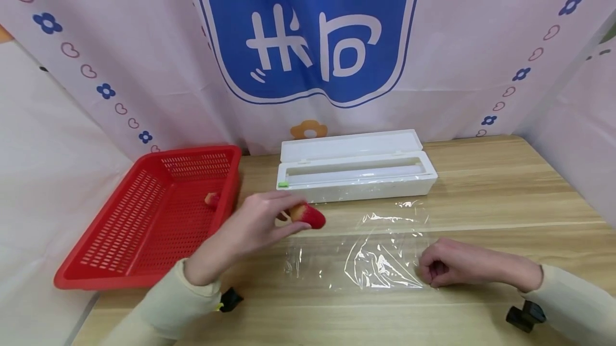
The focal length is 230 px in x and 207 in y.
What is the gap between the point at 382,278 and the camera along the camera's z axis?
0.43m

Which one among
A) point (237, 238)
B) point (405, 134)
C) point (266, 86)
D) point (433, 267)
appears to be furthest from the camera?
point (405, 134)

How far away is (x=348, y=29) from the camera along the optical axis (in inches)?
16.96

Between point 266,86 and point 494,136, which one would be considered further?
point 494,136

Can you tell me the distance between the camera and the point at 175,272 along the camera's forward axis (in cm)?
27.3

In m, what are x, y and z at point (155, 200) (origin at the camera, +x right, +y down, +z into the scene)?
(-0.403, 0.075, 0.583)

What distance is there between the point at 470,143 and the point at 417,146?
0.23m

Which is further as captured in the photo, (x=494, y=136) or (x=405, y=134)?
(x=494, y=136)

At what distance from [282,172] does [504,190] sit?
51.6cm

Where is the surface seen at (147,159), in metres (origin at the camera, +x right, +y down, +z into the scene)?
(-0.419, -0.039, 0.578)

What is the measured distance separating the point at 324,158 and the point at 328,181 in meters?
0.06

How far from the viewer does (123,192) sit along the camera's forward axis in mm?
518

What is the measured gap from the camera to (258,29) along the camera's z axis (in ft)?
1.36

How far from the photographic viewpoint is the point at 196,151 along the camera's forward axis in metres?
0.59

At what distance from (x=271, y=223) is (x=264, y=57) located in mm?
360

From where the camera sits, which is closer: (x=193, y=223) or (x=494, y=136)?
(x=193, y=223)

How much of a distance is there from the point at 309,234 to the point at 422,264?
22.3cm

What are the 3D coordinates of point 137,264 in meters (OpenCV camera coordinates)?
(-0.373, 0.213, 0.486)

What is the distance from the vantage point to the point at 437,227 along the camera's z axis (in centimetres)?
48.0

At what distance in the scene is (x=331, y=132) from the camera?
0.63m

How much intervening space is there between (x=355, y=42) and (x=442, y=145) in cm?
40.0

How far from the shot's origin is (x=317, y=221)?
14.43 inches

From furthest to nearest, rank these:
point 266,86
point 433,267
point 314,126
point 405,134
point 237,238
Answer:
point 314,126 > point 405,134 > point 266,86 > point 433,267 > point 237,238
